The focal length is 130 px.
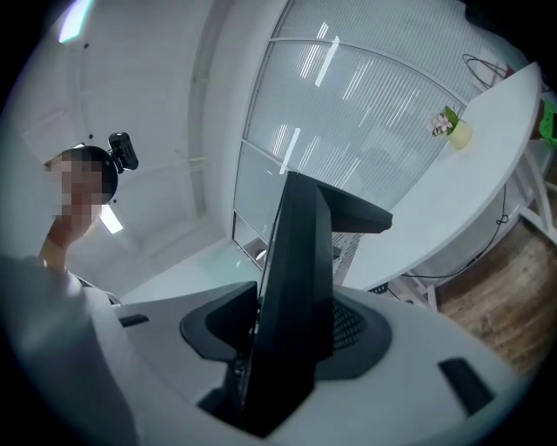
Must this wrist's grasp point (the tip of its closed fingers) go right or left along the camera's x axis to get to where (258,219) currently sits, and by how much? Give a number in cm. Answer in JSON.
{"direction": "left", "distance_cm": 27.3}

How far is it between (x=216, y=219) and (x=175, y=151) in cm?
152.2

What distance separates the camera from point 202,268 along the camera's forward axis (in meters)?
2.11

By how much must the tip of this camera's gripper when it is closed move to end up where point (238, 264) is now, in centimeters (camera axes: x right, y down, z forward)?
(-77.1, 79.8, 219.7)

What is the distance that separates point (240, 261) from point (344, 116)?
2499 millimetres

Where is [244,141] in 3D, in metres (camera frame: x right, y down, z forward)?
(-0.397, -0.825, 1.279)

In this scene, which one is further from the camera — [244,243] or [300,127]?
[244,243]

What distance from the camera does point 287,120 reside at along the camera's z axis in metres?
0.93

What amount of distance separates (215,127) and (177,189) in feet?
4.27

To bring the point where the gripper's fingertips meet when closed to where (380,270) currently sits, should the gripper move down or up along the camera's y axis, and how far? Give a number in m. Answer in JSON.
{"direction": "down", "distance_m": 0.129}

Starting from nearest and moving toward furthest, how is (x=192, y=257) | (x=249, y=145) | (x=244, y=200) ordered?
(x=249, y=145) < (x=244, y=200) < (x=192, y=257)

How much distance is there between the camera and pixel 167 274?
1.88 meters

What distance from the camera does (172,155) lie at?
1.56 meters

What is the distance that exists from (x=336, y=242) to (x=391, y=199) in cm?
55.9

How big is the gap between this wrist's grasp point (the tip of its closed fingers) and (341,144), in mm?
957

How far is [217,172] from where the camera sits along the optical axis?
186.9cm

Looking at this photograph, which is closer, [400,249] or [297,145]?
[400,249]

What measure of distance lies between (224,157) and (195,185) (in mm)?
1161

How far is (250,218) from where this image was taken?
176.9 centimetres

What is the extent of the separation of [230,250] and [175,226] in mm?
1366

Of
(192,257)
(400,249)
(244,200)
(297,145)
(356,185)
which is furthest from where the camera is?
(192,257)

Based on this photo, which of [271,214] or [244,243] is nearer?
[271,214]

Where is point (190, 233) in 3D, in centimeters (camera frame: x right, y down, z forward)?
(-191.9, 33.0, 246.1)

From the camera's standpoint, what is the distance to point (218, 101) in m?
1.26

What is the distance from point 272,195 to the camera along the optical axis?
1345mm

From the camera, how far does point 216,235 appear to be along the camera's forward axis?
2560mm

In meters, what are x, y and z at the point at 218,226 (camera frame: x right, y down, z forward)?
(-1.325, 0.166, 2.660)
